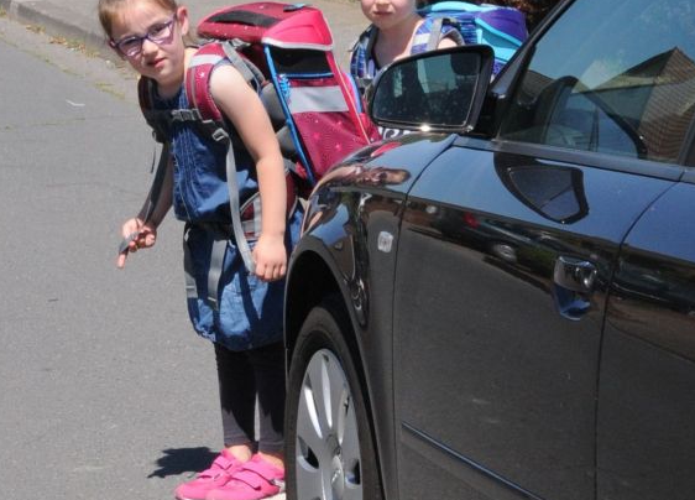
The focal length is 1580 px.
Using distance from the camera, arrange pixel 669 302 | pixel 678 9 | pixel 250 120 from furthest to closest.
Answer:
pixel 250 120, pixel 678 9, pixel 669 302

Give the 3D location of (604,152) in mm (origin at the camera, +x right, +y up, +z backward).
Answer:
(460, 174, -2844)

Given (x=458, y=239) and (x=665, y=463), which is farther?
(x=458, y=239)

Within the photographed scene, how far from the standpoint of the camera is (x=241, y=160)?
4.34 meters

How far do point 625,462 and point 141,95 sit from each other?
7.91 feet

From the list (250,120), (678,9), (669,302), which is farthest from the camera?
(250,120)

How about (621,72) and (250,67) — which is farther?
(250,67)

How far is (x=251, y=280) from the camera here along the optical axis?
4410mm

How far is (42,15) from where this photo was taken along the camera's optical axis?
45.3ft

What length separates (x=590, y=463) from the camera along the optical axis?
253 cm

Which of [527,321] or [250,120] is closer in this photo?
[527,321]

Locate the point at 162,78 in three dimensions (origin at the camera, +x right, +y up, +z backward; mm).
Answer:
(-502, 465, -4287)

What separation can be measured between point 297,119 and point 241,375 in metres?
0.84

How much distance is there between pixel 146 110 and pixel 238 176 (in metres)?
0.37

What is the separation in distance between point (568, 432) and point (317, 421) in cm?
139

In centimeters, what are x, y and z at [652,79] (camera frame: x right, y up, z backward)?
(54, 30, -281)

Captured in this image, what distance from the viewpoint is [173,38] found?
13.9 feet

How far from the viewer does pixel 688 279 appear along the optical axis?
2.30m

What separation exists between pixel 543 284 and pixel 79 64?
9.98 meters

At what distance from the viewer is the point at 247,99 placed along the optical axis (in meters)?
4.17

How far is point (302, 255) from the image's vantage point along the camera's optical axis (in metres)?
3.97

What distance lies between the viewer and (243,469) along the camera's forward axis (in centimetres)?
467

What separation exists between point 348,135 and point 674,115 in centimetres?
169
